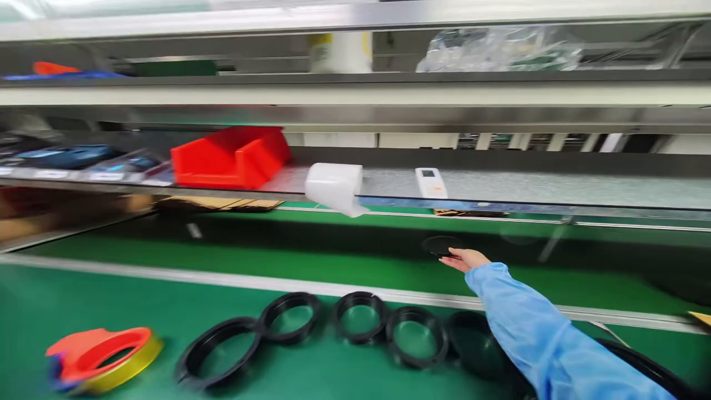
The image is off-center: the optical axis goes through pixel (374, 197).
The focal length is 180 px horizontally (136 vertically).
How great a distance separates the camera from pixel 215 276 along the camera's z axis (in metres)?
0.54

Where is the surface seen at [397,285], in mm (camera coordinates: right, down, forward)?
(77, 392, 598)

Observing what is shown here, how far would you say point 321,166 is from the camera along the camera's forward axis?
36.6 cm

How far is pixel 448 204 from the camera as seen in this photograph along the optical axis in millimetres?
360

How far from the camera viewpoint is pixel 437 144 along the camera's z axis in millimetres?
2409

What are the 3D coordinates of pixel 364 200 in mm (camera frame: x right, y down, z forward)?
(-22, 7, 363)

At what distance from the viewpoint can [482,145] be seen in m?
2.33

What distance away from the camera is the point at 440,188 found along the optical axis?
0.38 metres

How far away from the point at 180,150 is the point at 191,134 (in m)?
0.40

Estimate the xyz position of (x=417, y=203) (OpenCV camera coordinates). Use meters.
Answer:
(0.086, 0.014, 0.362)

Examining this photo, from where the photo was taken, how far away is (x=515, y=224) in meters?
0.92

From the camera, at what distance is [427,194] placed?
14.47 inches

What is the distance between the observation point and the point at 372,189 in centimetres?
41.2
